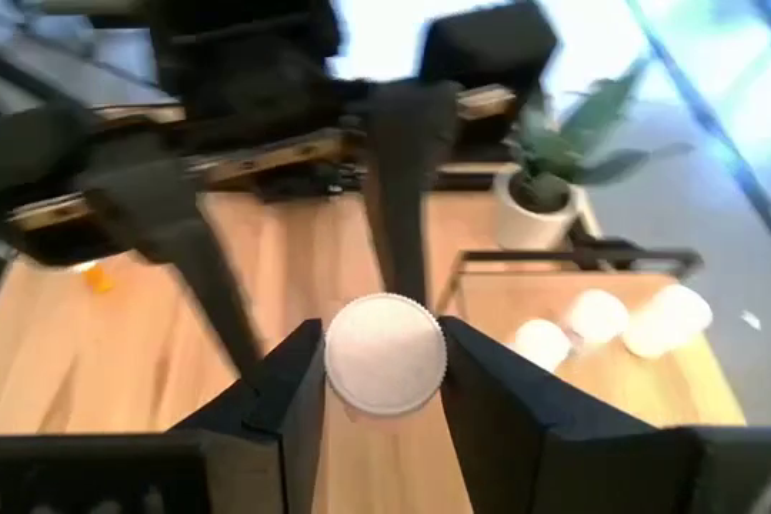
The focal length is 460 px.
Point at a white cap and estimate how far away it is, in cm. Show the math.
Pixel: (384, 351)
Endpoints: (385, 293), (385, 414)
Size in pixels = 414 − 293 = 121 px
Physical size ≈ 2.7 cm
Distance = focal length × physical size ÷ size in pixels = 460 × 2.7 ÷ 121 = 10.3 cm
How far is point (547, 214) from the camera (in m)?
0.550
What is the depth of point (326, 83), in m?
0.147
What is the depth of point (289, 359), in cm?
8.2
